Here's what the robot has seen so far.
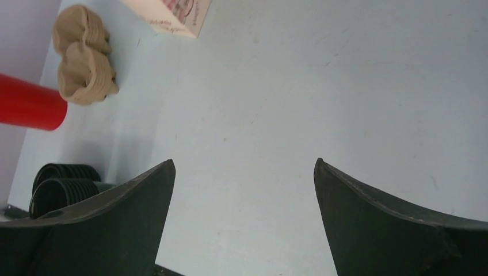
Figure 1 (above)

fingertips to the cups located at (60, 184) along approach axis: 10.1 cm
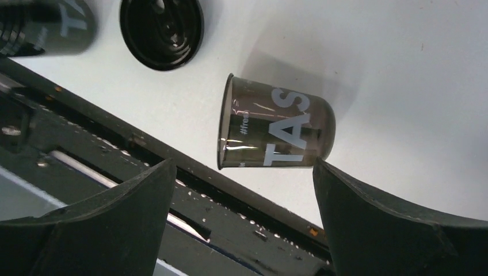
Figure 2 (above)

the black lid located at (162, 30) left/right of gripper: Left
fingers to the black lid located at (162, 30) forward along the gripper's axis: 16.9 cm
